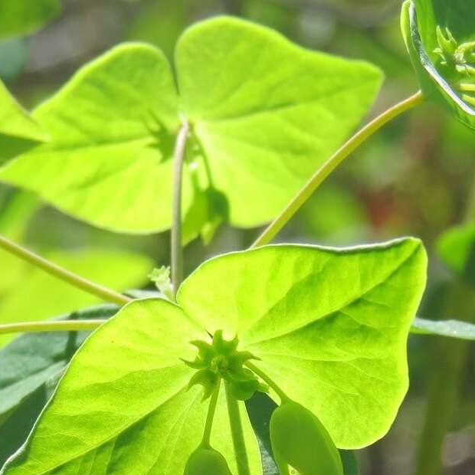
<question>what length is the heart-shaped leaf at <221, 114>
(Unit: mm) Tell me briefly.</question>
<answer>Best guess, 28mm.</answer>
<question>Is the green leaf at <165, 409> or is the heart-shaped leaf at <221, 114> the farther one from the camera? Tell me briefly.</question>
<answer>Probably the heart-shaped leaf.</answer>
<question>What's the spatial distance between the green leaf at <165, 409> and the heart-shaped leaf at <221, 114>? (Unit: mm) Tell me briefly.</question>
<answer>~29mm</answer>
